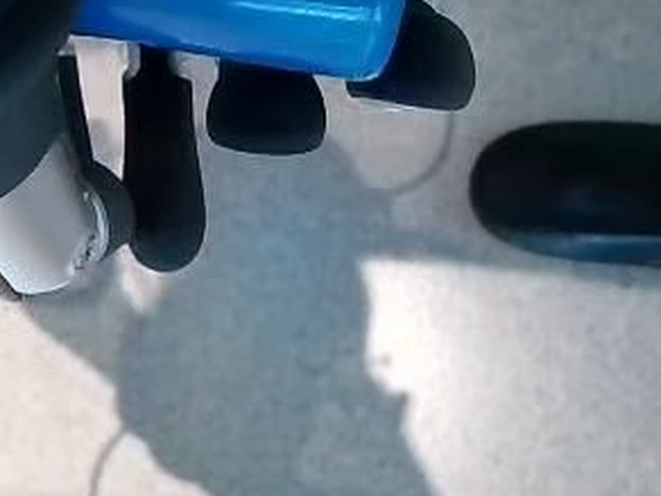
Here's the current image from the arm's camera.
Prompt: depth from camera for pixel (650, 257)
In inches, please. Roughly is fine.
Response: The camera is 16 in from pixel (650, 257).

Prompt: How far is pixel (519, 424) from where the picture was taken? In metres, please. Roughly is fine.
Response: That's 0.43 m.

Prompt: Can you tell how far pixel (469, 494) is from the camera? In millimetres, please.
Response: Approximately 434 mm.

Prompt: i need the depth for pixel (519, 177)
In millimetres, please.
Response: The depth is 408 mm.

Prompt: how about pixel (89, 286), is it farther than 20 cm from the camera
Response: yes

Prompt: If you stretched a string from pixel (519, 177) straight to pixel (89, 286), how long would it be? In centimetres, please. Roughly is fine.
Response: approx 25 cm

